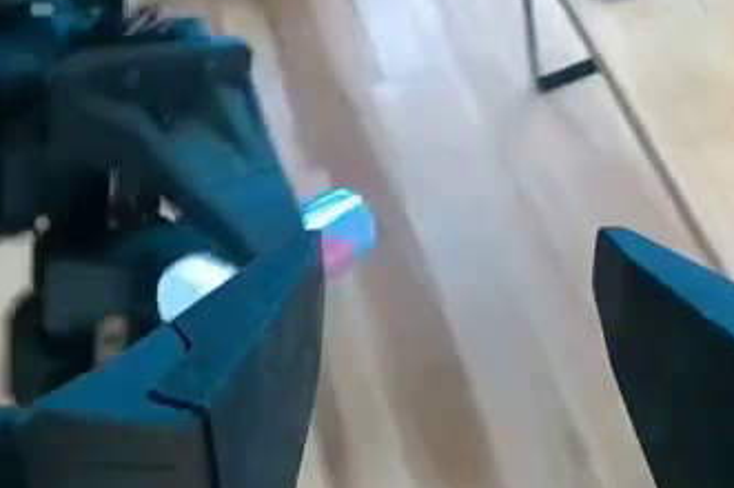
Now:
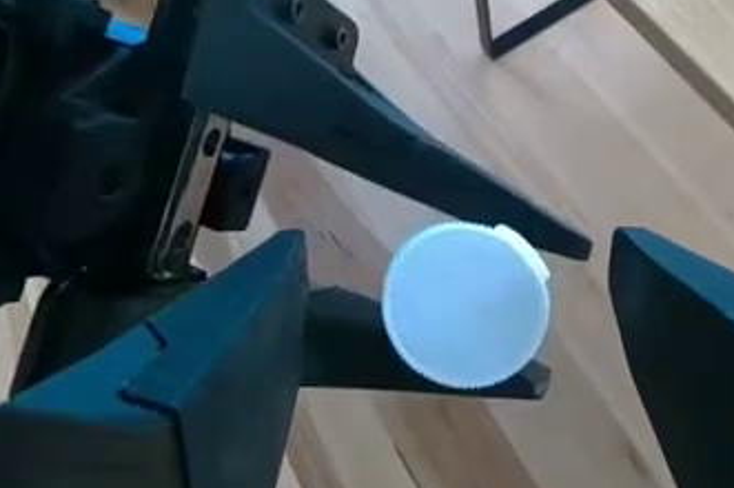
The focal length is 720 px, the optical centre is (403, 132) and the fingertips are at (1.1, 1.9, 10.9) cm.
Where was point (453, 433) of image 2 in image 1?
[436, 391]
